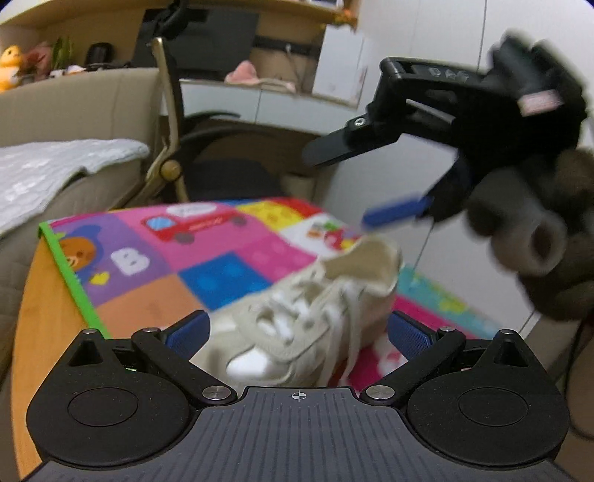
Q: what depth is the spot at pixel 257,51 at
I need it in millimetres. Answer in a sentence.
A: The spot at pixel 257,51 has a depth from the camera of 1374 millimetres.
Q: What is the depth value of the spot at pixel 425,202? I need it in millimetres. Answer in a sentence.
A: In camera coordinates, the spot at pixel 425,202 has a depth of 170 millimetres.
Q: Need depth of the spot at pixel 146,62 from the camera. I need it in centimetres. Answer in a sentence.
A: The distance between the lens and the spot at pixel 146,62 is 107.8 centimetres.
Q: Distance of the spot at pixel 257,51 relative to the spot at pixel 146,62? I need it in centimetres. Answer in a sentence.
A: Measured point to point, the spot at pixel 146,62 and the spot at pixel 257,51 are 66.5 centimetres apart.
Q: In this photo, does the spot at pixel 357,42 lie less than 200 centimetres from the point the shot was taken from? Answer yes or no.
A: Yes.
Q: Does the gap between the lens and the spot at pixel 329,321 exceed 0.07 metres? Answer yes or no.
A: Yes.
